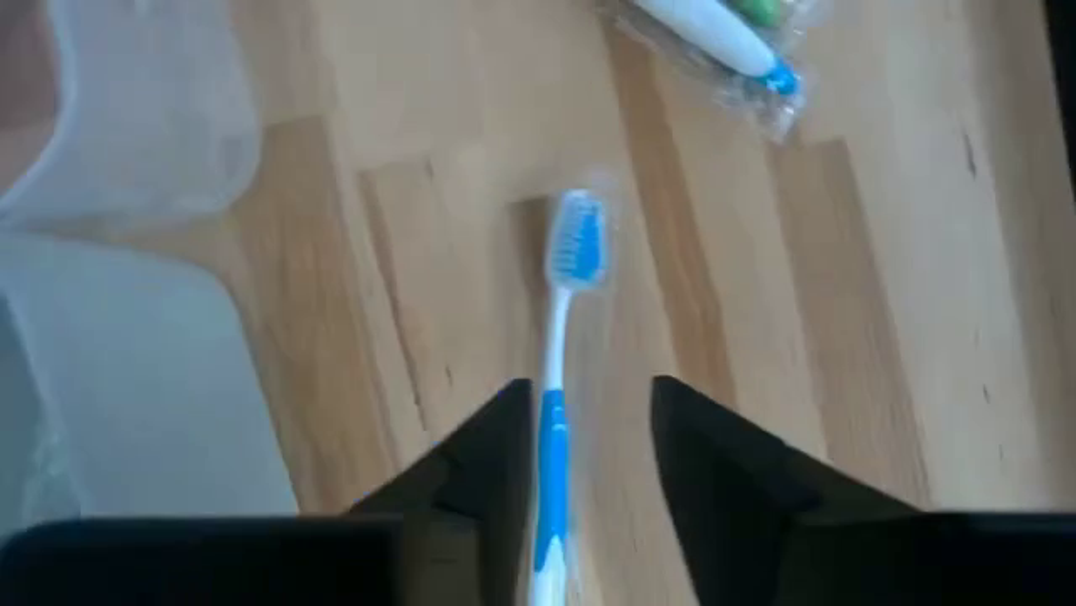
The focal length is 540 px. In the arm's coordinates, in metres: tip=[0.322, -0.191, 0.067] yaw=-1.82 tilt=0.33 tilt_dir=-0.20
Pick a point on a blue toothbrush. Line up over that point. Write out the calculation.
Blue toothbrush: pixel (577, 253)
Going straight down, the gripper lands at: (584, 350)
Error right in the picture ≈ -0.003 m
Error up in the picture ≈ 0.031 m
Picture right, in the arm's axes = (cos(yaw), sin(yaw)) = (cos(-1.82), sin(-1.82)) = (-0.247, -0.969)
Picture up, in the arm's axes = (-sin(yaw), cos(yaw)) = (0.969, -0.247)
Move = error right × picture right + error up × picture up = -0.003 × (-0.247, -0.969) + 0.031 × (0.969, -0.247) = (0.031, -0.005) m
Target = tip + move = (0.322, -0.191) + (0.031, -0.005) = (0.353, -0.196) m
Length of the move = √(0.031² + (-0.005)²) = 0.031 m
Already lined up (within 0.02 m)? 0.031 ≥ 0.02, so no
